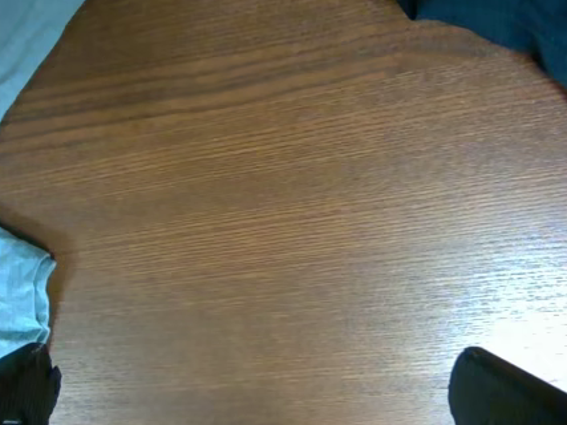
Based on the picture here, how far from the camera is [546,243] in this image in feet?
0.838

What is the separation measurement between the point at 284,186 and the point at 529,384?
19.1 cm

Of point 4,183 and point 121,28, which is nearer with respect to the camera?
point 121,28

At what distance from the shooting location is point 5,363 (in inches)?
3.00

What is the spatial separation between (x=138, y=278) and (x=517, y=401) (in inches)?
9.48

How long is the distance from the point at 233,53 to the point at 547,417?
0.223m

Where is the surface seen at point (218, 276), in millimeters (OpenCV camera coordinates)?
(-42, 41, 272)

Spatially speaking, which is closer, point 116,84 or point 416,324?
point 116,84

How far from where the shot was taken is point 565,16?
0.684ft

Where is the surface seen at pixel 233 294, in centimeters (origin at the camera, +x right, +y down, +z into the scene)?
(-3.3, 5.2, 27.4)

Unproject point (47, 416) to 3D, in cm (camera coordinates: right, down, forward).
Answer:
(-5.2, 4.5, 9.0)

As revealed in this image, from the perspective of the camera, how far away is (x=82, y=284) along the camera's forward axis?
0.279 m

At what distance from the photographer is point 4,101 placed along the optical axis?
25.5 cm

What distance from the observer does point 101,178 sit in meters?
0.263

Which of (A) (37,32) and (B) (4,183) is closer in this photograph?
(A) (37,32)

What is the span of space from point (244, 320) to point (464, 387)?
19.7 centimetres

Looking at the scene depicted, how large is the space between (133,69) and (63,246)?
0.124 m

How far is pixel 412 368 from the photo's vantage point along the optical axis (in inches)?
10.90

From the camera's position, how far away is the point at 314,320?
27.4 centimetres

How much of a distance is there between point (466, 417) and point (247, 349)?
204 mm

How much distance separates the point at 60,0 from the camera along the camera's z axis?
0.236 metres
